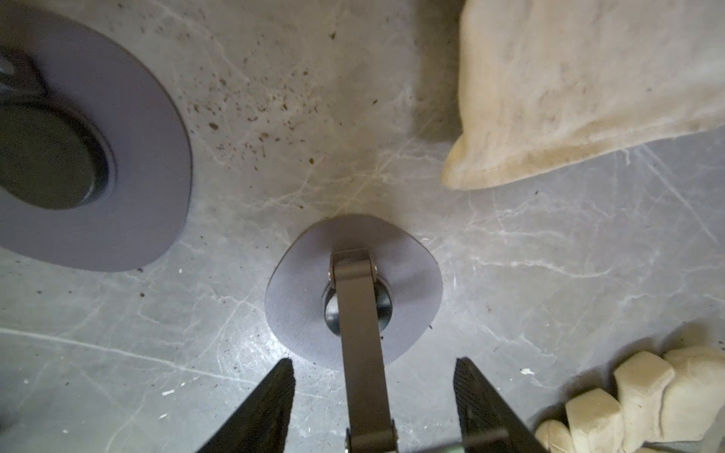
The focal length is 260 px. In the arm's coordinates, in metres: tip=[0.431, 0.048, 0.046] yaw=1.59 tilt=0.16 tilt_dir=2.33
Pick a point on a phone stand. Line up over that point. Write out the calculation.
Phone stand: pixel (359, 321)
Where the gripper would land: (371, 373)
Error right in the picture: about -0.005 m
Error up in the picture: about 0.017 m
Picture right, in the arm's axes = (cos(yaw), sin(yaw)) = (cos(1.59), sin(1.59)) = (-0.019, 1.000)
Picture up, in the arm's axes = (-sin(yaw), cos(yaw)) = (-1.000, -0.019)
Move = error right * picture right + error up * picture up = -0.005 * (-0.019, 1.000) + 0.017 * (-1.000, -0.019) = (-0.017, -0.005) m
New position = tip + move = (0.431, 0.048) + (-0.017, -0.005) = (0.414, 0.043) m
Length of the move = sqrt((-0.017)^2 + (-0.005)^2) = 0.018 m
Already lined up (within 0.02 m)? 0.018 < 0.02, so yes
